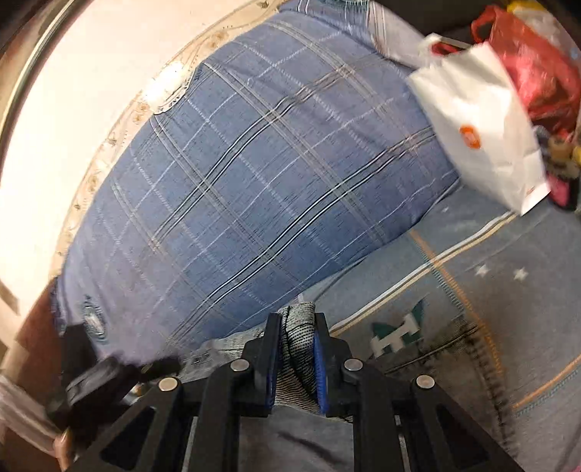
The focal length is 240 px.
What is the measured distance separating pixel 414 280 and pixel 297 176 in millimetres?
238

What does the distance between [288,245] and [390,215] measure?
183 millimetres

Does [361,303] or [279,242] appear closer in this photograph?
[361,303]

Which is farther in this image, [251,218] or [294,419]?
[251,218]

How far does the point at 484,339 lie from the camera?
17.2 centimetres

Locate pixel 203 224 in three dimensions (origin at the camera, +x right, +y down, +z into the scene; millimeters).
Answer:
(-156, -23, 407)

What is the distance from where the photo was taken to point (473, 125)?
0.208 metres

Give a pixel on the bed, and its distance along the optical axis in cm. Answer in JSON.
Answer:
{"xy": [481, 294], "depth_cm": 20.9}

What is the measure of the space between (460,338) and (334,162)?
0.305 m

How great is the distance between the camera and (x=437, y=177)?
0.356 meters

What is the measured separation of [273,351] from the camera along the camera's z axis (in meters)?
0.088

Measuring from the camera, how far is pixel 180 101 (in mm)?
364

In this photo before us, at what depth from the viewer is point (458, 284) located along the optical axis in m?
0.242

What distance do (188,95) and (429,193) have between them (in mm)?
479

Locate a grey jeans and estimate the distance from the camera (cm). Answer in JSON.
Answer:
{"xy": [300, 440], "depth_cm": 21.7}

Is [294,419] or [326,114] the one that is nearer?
[294,419]

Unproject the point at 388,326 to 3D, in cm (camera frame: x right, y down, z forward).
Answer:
(12.8, 11.6, 27.3)

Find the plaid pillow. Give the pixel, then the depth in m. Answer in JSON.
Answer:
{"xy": [250, 178], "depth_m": 0.378}

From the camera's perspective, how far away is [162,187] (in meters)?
0.400

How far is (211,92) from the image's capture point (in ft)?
1.164
